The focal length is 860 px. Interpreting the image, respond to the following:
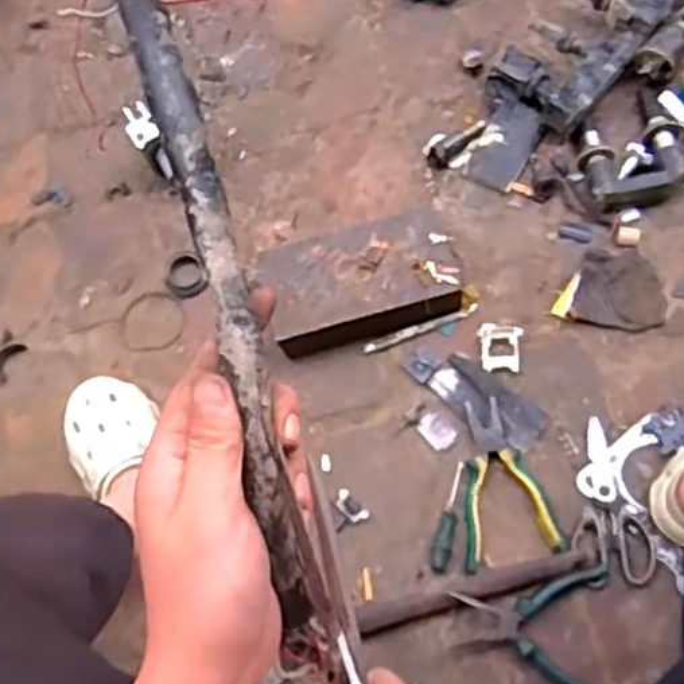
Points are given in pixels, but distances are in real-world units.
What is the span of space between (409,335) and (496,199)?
0.664 feet

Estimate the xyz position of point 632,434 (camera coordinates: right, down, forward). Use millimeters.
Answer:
(318, 101, 932)

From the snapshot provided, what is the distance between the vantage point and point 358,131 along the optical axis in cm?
111.3

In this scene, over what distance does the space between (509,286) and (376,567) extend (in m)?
0.362

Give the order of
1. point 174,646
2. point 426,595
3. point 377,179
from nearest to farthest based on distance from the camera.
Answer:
point 174,646, point 426,595, point 377,179

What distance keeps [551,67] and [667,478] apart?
532 millimetres

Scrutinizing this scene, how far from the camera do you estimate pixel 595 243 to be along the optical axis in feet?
3.276

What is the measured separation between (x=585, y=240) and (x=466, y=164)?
0.568ft

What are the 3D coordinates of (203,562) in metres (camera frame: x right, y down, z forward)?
(-0.051, 0.081, 0.316)

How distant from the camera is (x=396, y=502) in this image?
964 mm

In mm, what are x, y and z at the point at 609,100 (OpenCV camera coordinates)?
(332, -300, 1060)

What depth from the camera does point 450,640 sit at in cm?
91.1

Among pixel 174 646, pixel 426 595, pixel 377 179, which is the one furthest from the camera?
pixel 377 179

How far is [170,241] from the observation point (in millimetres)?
1104

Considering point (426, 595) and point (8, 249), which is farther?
point (8, 249)

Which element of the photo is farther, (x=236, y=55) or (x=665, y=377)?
(x=236, y=55)

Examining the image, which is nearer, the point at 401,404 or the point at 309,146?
the point at 401,404

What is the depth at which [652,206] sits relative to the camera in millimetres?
1006

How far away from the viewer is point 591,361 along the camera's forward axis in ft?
3.181

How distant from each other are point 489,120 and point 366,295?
0.286 metres

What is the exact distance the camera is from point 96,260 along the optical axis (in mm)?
1133

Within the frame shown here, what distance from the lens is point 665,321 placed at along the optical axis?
3.151 feet

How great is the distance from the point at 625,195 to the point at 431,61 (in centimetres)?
31.6
